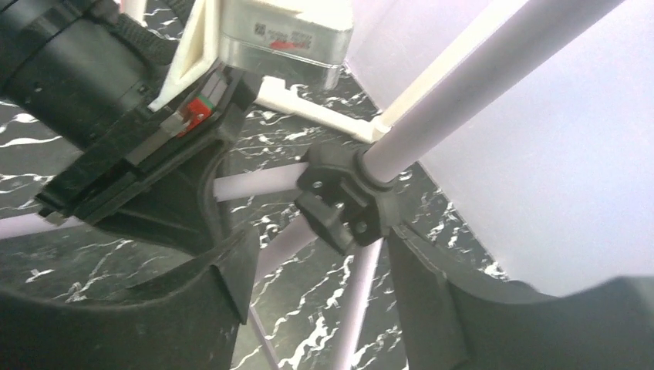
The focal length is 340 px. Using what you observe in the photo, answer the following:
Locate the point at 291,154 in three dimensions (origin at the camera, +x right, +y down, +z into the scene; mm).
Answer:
(-53, -49, 487)

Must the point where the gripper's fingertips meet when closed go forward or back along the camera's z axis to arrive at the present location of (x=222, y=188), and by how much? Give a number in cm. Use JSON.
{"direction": "forward", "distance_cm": 3.4}

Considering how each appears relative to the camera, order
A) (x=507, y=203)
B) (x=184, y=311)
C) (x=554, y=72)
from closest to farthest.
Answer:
(x=184, y=311), (x=554, y=72), (x=507, y=203)

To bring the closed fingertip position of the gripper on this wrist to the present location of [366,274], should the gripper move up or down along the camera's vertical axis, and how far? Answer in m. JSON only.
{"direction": "down", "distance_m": 0.029}

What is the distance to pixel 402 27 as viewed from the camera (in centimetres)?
59.2

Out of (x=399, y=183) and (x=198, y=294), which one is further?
(x=399, y=183)

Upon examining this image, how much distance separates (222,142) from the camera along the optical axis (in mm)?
132

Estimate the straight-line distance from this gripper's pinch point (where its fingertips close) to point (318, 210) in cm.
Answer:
1.6

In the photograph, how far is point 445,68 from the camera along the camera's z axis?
1.516 feet

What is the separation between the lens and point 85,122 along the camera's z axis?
130 mm

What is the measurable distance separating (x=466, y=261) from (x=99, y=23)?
0.595 m

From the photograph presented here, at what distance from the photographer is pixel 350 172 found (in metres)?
0.165

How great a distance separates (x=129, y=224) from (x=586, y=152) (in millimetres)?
581

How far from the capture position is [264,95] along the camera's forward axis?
0.483 meters

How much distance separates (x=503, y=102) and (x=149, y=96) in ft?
1.793

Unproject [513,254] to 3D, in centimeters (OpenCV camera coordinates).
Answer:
(33.9, 12.1, 60.7)

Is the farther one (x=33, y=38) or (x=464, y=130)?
(x=464, y=130)

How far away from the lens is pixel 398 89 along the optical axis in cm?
63.7

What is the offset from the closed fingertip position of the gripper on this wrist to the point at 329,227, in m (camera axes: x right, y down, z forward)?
(0.009, 0.001, 0.011)

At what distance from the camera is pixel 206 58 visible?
0.356 ft

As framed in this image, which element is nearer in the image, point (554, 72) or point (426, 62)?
point (554, 72)

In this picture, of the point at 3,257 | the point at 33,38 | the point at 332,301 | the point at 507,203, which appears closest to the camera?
the point at 33,38

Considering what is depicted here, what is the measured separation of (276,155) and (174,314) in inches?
16.19

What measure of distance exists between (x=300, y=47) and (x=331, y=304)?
1.150 ft

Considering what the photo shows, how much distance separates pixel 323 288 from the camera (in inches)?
16.09

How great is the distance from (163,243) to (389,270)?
1.149ft

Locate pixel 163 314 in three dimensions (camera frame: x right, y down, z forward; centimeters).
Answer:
(-3.1, 2.4, 6.3)
